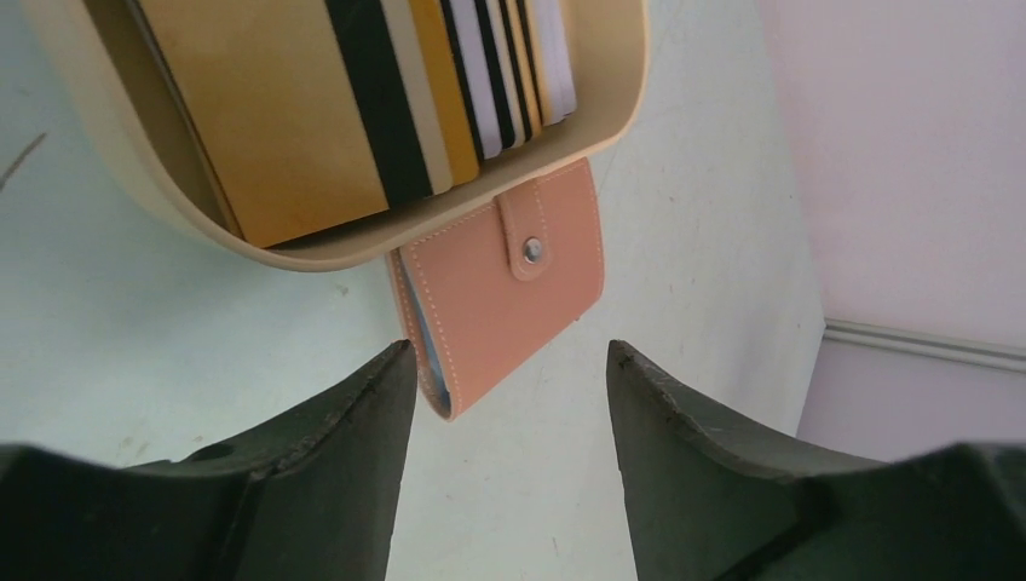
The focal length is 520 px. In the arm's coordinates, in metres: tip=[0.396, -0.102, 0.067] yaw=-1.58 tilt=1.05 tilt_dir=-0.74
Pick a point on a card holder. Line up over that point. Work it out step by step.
Card holder: pixel (496, 279)
Going straight down, the gripper lands at: (420, 331)
Gap right in the image ≈ 0.033 m
Gap up in the image ≈ 0.014 m
Image right, in the arm's axes = (cos(yaw), sin(yaw)) = (cos(-1.58), sin(-1.58)) = (-0.009, -1.000)
Image up, in the arm's axes = (-sin(yaw), cos(yaw)) = (1.000, -0.009)
Move = gap right × image right + gap up × image up = 0.033 × (-0.009, -1.000) + 0.014 × (1.000, -0.009) = (0.014, -0.033) m
Goal = tip + move = (0.396, -0.102) + (0.014, -0.033) = (0.410, -0.135) m
Length of the move = √(0.014² + (-0.033)²) = 0.036 m
Lined up already (within 0.02 m)? 0.036 ≥ 0.02, so no
